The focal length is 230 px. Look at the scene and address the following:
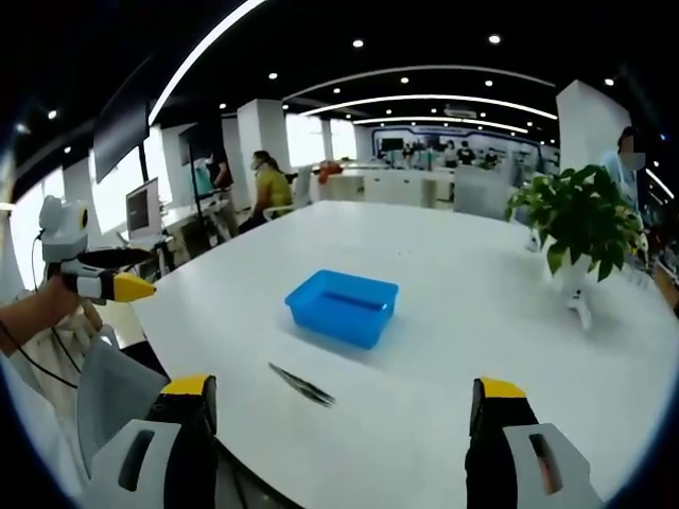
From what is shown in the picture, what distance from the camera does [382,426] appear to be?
22.0 cm

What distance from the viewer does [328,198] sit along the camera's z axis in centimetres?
330.2

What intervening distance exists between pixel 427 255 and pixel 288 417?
20.74 inches

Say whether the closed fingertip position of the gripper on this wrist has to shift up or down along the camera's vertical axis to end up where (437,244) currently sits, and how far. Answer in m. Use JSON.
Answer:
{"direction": "up", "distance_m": 0.145}

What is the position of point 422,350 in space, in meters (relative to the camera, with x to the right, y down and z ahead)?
(0.126, 0.124, 0.320)

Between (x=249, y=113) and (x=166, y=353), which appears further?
(x=249, y=113)

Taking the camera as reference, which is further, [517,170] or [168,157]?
[168,157]

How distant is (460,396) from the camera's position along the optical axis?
23.7 centimetres

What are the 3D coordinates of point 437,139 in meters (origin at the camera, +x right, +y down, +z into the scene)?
(2.373, -3.282, 4.528)

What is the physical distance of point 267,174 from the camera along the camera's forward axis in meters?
1.80

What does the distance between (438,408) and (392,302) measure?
18.2 centimetres

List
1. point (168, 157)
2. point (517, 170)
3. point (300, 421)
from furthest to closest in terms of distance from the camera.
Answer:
point (168, 157) → point (517, 170) → point (300, 421)

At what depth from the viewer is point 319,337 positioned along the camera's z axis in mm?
364

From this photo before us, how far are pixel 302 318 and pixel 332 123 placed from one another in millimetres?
6487

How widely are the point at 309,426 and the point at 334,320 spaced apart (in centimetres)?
16.4

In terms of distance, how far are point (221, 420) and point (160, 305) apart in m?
0.42

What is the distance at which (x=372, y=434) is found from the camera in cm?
21.2

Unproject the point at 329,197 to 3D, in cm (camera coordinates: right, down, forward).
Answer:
(-19.8, -113.0, 332.8)

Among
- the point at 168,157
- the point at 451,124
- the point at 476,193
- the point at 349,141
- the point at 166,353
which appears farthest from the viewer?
the point at 349,141

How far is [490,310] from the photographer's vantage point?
0.38m

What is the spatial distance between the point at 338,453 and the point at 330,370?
128 mm

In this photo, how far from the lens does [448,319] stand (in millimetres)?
370

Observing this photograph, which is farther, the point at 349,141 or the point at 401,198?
the point at 349,141

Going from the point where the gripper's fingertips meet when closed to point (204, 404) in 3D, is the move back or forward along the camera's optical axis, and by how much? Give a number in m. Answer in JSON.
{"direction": "back", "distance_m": 0.046}

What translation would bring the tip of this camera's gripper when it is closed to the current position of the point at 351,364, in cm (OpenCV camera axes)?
(1.0, 7.6, 18.6)

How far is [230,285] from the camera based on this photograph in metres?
0.53

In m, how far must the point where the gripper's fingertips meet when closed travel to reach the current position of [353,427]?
0.16
